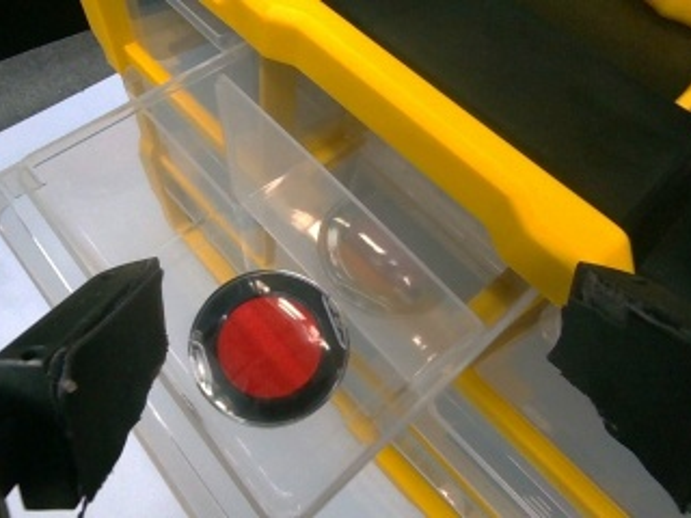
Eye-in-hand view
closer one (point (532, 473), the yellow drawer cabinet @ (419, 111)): The yellow drawer cabinet @ (419, 111).
